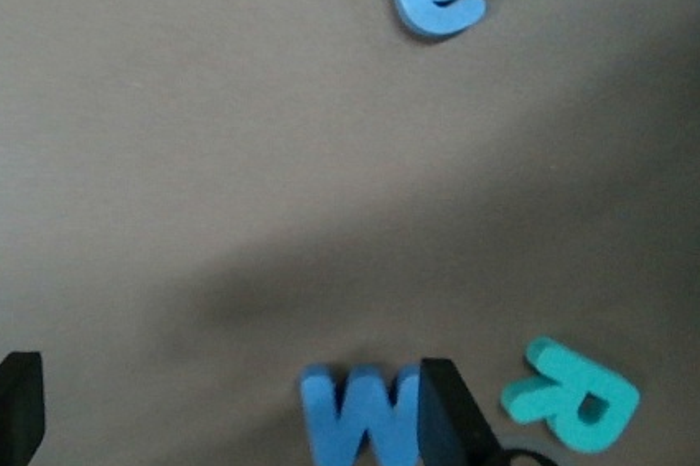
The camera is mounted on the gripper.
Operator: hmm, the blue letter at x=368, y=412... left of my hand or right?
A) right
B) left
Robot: A
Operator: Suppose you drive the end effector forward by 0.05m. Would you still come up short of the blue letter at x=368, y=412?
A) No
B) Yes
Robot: A
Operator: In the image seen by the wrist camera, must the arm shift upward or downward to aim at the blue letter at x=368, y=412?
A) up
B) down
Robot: B
